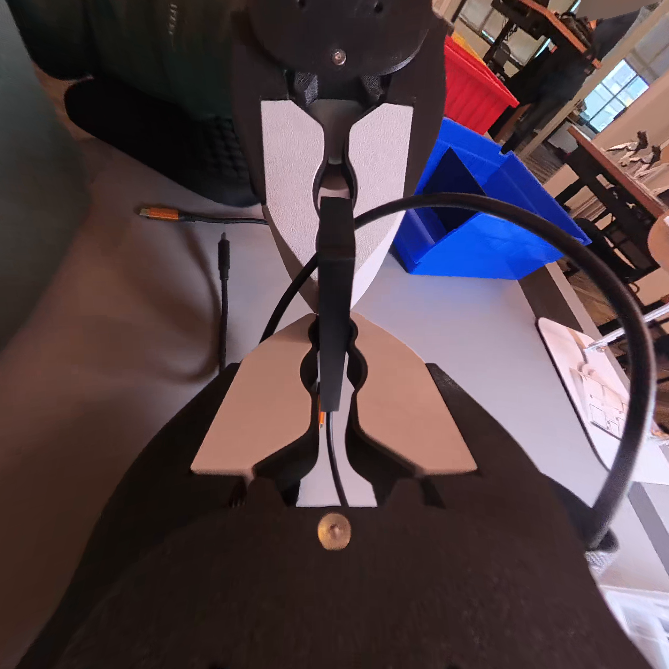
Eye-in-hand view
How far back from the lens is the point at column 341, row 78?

About 0.117 meters from the camera.

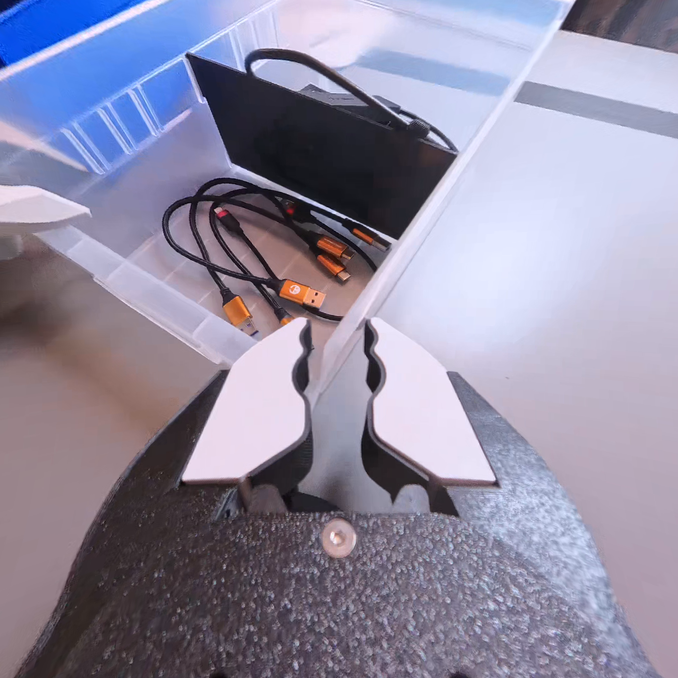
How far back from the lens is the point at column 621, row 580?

About 0.144 meters from the camera.

